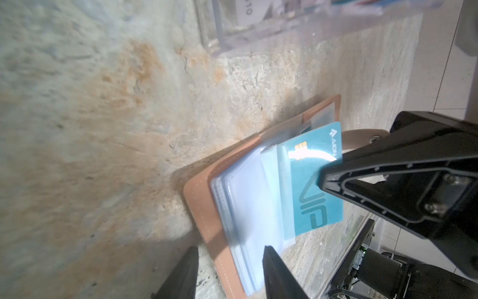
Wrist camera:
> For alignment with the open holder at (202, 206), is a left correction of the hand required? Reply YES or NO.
YES
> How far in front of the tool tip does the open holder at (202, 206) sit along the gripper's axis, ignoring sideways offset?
approx. 9mm
